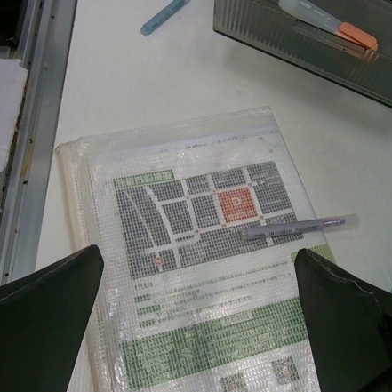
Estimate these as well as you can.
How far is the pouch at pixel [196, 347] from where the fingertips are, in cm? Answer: Estimated at 17.1 cm.
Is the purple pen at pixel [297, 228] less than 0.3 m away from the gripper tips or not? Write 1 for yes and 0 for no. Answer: 1
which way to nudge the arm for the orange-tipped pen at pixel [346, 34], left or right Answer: Easy: right.
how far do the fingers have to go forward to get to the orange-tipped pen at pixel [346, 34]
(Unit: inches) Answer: 11.7 in or so.
